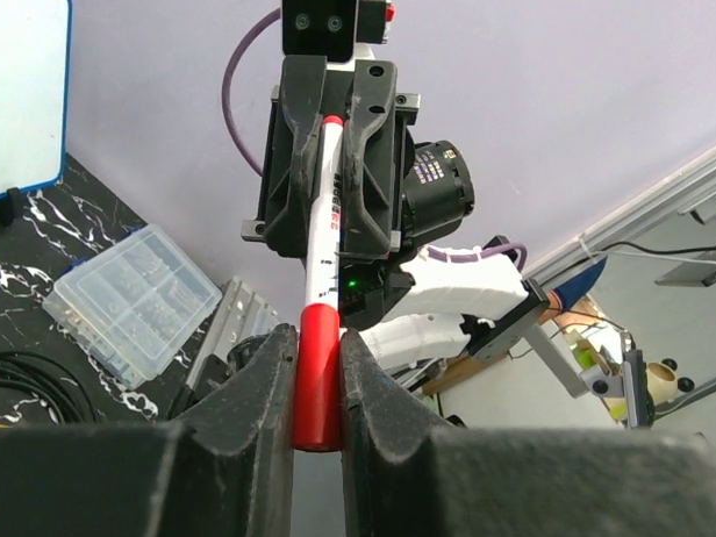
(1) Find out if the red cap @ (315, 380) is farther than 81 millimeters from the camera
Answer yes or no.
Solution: yes
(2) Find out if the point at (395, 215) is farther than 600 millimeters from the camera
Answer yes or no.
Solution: no
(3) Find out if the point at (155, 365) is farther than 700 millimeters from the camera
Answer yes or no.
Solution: no
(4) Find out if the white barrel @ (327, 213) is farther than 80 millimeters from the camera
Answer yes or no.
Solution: yes
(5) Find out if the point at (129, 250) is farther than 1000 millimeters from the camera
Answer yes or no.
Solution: no
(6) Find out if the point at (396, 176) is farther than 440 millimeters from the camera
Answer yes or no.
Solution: no
